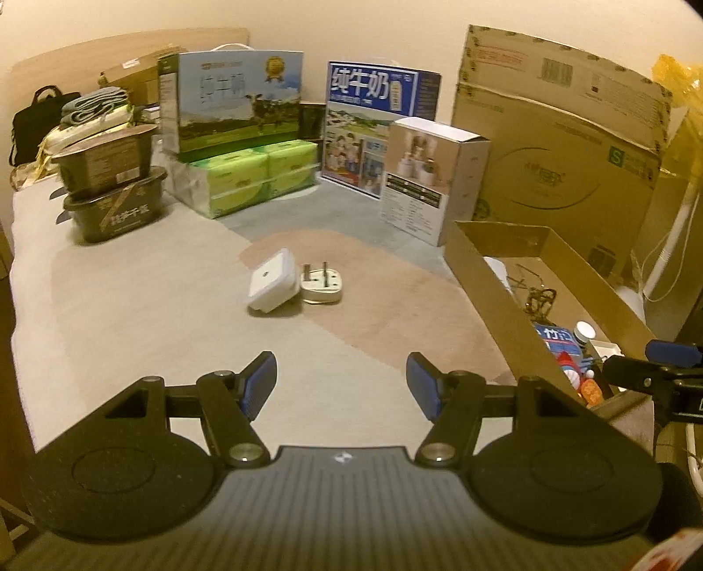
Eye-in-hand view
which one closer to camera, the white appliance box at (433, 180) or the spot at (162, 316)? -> The spot at (162, 316) is nearer the lens.
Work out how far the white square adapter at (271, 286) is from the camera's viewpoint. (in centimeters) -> 33.9 cm, roughly.
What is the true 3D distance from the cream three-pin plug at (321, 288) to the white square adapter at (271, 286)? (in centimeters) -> Somewhere around 6.4 cm.
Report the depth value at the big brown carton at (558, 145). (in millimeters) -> The camera is 423 mm from the big brown carton at (558, 145).
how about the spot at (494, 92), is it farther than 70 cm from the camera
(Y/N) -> N
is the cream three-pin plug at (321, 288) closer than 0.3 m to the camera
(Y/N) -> N
